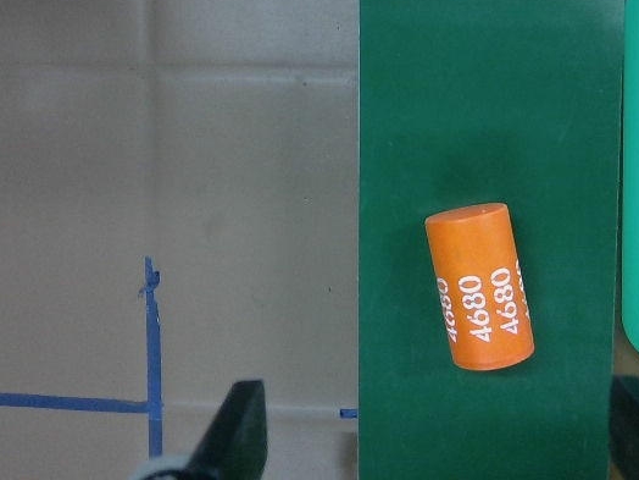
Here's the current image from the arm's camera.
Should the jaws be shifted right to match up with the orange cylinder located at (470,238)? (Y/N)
Y
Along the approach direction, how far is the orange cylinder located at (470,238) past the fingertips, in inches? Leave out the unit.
5
